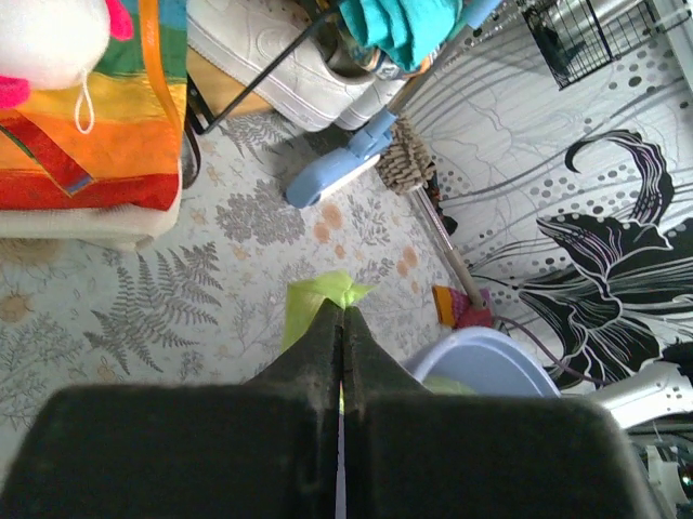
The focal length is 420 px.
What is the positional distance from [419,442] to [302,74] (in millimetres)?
533

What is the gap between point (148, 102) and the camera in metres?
0.40

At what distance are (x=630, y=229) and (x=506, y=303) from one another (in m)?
0.28

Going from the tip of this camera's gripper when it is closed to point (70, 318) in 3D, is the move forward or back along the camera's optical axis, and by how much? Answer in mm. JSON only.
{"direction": "forward", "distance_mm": 186}

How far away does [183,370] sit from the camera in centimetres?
39.0

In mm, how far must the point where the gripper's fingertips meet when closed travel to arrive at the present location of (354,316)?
23

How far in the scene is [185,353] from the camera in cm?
39.7

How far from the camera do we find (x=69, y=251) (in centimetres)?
35.1

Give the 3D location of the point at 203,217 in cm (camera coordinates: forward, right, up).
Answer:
(45.9, -15.7, 5.3)

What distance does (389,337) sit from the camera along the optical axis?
0.63 metres

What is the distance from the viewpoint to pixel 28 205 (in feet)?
0.98

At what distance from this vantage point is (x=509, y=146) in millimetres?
790

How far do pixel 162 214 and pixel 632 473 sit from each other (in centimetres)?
39.9

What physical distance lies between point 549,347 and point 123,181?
87.7cm

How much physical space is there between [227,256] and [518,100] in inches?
23.64

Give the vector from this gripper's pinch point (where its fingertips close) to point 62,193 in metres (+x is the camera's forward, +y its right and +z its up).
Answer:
(0.161, -0.211, 0.071)

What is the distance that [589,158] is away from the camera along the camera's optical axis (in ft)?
2.39

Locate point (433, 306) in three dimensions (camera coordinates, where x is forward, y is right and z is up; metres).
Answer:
(0.746, 0.155, -0.071)

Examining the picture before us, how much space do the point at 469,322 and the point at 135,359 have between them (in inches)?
23.35

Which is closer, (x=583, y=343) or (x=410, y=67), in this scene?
(x=410, y=67)

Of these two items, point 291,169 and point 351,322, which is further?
point 291,169

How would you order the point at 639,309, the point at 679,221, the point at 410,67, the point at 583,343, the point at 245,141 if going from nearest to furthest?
1. the point at 410,67
2. the point at 245,141
3. the point at 679,221
4. the point at 639,309
5. the point at 583,343

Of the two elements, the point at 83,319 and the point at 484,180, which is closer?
the point at 83,319

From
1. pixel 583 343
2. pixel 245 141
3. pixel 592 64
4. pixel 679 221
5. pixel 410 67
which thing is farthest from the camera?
pixel 583 343

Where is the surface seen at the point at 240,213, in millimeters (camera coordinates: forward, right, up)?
(499, -125, 63)

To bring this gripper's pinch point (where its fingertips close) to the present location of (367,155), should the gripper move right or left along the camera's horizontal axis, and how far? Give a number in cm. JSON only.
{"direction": "right", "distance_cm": 3.4}

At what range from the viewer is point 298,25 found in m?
0.48
